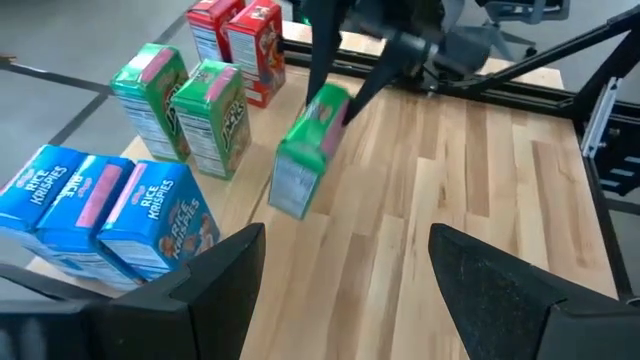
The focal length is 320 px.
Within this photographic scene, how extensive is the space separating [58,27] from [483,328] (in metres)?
3.26

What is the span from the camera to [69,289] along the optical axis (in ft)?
0.96

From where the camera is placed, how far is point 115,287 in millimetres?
296

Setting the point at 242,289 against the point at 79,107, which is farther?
the point at 79,107

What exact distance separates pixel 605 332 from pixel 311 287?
0.45m

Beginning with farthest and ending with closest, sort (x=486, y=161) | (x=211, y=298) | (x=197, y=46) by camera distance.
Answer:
(x=486, y=161) → (x=197, y=46) → (x=211, y=298)

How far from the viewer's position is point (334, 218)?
0.55 metres

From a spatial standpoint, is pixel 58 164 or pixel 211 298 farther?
pixel 58 164

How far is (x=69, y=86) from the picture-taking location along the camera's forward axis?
199.3cm

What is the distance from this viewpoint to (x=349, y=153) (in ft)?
2.07

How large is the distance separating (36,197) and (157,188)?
8.7 cm

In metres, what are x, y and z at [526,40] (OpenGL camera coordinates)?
(1.481, 1.031, -2.321)

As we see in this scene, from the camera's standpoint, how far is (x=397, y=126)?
0.68 meters

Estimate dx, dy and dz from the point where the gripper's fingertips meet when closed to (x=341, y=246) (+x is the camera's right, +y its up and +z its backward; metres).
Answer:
(0.021, -0.082, -0.406)

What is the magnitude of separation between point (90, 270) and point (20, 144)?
204.2cm

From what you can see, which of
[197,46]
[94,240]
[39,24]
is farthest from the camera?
[39,24]

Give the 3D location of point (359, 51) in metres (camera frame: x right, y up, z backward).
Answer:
(0.095, 0.334, -0.821)

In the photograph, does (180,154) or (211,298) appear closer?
(211,298)

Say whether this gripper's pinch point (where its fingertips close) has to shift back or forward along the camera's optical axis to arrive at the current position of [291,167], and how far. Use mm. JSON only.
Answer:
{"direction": "forward", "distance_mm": 149}

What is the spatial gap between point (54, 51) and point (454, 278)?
2970 millimetres

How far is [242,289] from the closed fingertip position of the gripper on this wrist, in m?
0.04

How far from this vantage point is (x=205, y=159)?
0.37 metres

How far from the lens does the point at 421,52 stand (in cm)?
23.7

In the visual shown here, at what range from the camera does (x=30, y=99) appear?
6.277 feet

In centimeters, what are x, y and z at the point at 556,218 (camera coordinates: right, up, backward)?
(40.7, -6.2, -55.7)

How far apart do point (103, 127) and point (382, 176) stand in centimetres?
182.7

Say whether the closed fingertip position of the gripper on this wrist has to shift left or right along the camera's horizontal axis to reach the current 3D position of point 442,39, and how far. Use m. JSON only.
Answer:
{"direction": "right", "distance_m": 0.078}
